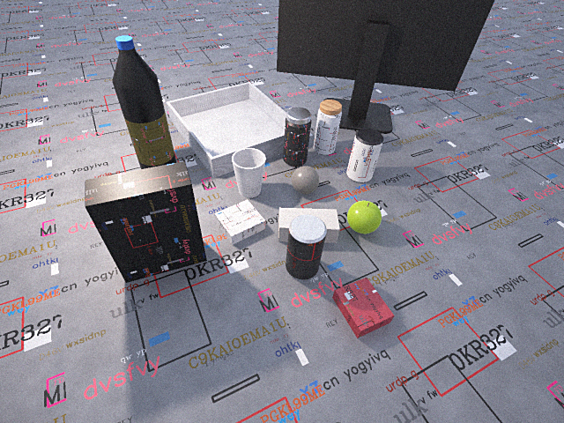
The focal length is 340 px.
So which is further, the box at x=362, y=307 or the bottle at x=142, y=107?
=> The bottle.
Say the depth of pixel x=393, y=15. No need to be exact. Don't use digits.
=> Eighty-six centimetres.
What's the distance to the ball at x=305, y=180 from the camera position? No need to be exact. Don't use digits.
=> Seventy-seven centimetres.
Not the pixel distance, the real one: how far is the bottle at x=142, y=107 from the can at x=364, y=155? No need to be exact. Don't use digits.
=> Fifty centimetres.
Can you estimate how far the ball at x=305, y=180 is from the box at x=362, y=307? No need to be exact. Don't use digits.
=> Thirty-one centimetres.
